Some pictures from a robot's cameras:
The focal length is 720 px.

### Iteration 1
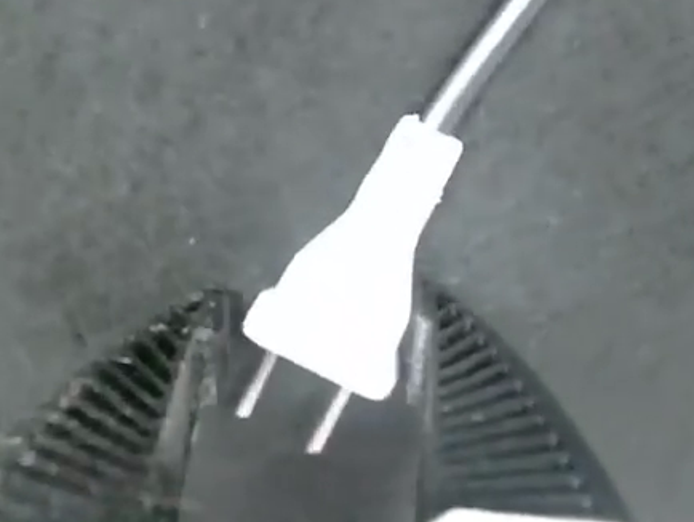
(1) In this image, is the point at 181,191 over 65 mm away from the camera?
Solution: yes
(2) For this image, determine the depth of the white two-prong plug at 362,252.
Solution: approximately 118 mm

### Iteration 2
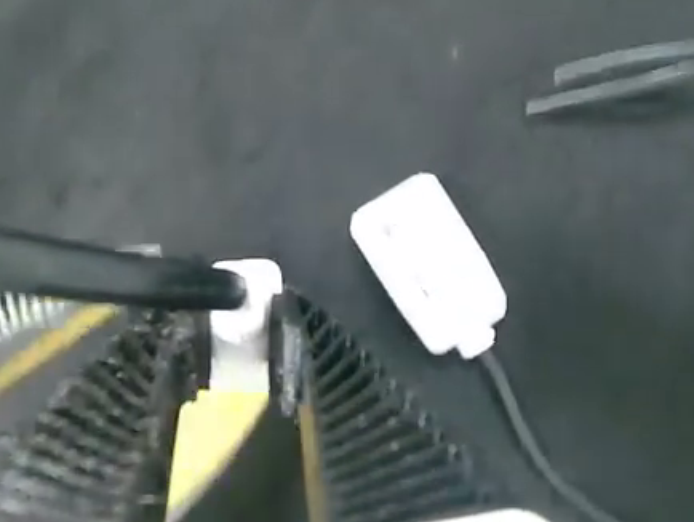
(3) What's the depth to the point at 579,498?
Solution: approximately 244 mm
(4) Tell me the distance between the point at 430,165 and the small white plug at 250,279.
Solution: approximately 121 mm
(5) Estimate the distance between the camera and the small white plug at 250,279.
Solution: approximately 133 mm

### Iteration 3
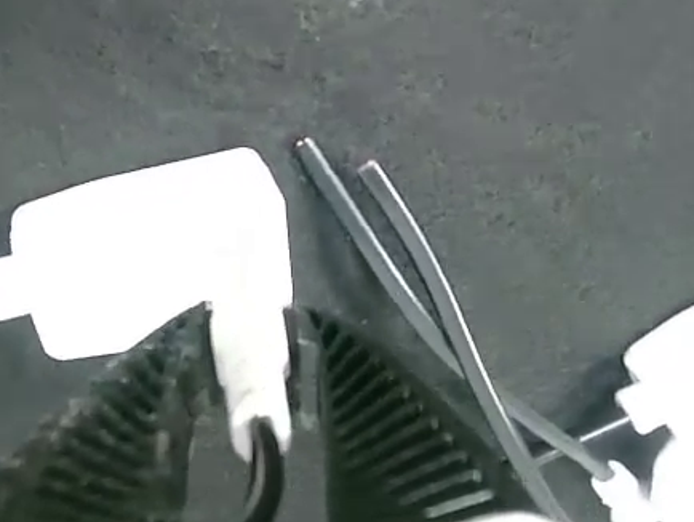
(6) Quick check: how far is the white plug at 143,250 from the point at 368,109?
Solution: approximately 47 mm
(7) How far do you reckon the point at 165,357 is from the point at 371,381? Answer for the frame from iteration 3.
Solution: approximately 32 mm
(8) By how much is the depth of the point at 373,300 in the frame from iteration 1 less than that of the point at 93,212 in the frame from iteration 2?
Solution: 123 mm
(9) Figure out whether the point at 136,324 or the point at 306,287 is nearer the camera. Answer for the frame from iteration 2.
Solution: the point at 136,324
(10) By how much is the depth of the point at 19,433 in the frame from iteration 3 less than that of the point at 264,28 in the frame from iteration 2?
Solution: 95 mm
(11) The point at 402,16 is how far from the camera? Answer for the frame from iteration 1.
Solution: approximately 102 mm
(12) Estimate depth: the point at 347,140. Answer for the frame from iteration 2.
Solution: approximately 240 mm
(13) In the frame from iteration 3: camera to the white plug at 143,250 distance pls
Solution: approximately 125 mm
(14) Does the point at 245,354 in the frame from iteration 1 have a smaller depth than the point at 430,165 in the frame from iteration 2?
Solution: yes
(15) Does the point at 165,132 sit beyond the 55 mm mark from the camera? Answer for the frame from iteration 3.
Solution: yes
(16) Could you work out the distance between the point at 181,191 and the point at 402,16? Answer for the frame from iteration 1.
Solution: approximately 42 mm
